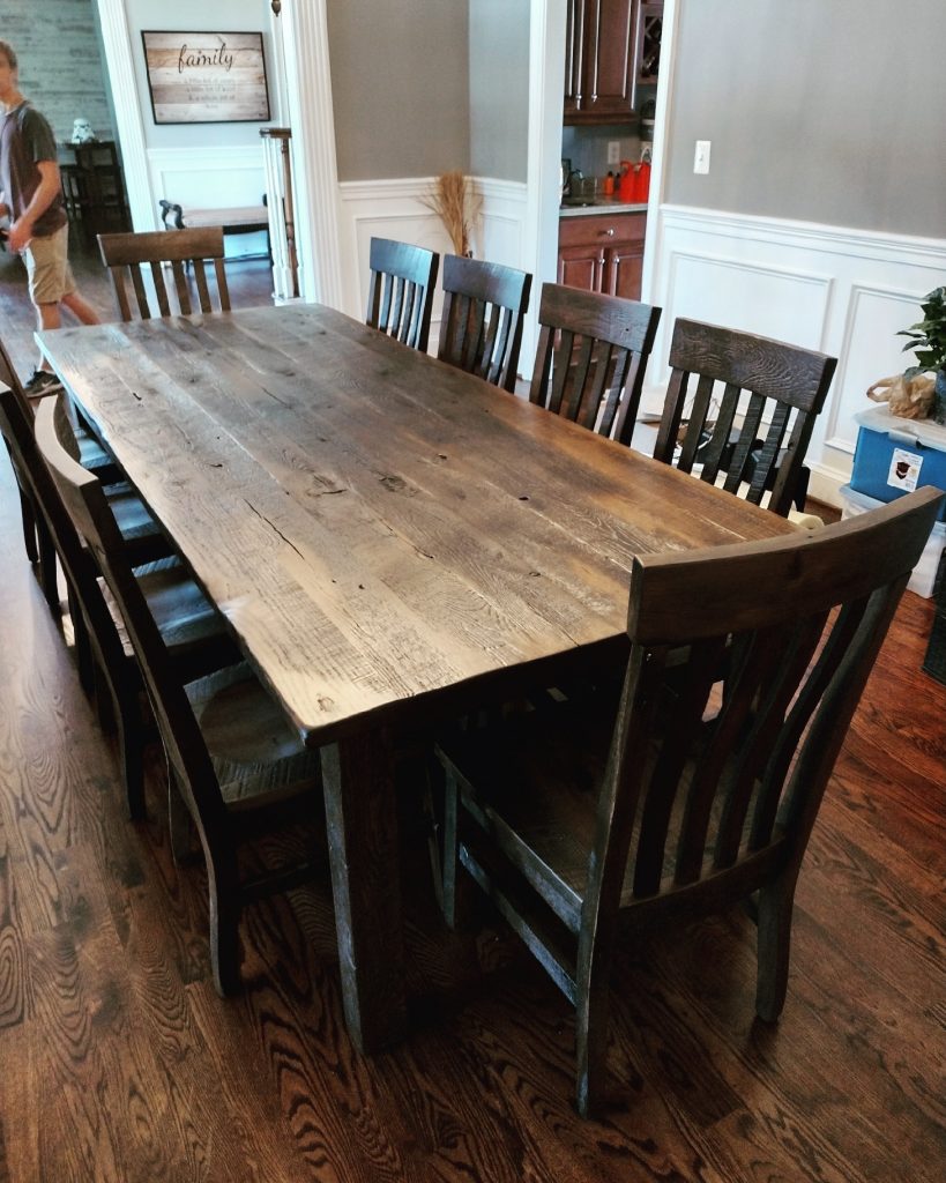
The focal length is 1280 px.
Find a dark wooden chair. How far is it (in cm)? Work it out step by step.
Location: (675, 769)
Endpoints: (528, 944), (925, 490)
Apparent size = sqrt((925 - 528)**2 + (944 - 490)**2) = 603 px
Physical size ~ 95.7 cm
Depth = focal length * physical size / apparent size = 1280 * 95.7 / 603 = 203.1 cm
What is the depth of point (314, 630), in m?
2.098
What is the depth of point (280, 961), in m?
2.545
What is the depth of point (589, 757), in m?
2.352
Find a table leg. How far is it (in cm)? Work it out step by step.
Location: (366, 886)
Endpoints: (357, 737), (377, 1049)
Apparent size = sqrt((377 - 357)**2 + (1049 - 737)**2) = 313 px
Physical size ~ 53.3 cm
Depth = focal length * physical size / apparent size = 1280 * 53.3 / 313 = 218.0 cm
